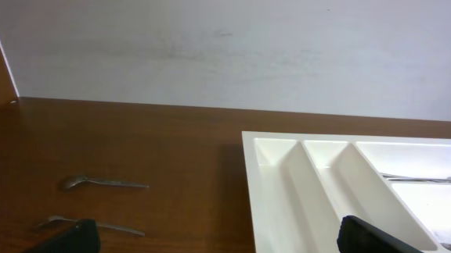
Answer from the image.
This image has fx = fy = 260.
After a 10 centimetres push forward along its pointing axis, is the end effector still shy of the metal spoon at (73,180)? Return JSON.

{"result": true}

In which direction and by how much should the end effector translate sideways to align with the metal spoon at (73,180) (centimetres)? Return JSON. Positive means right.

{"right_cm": -21.8}

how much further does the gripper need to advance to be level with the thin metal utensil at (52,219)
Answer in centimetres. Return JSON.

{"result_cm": 16.4}

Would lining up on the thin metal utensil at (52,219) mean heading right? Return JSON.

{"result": false}

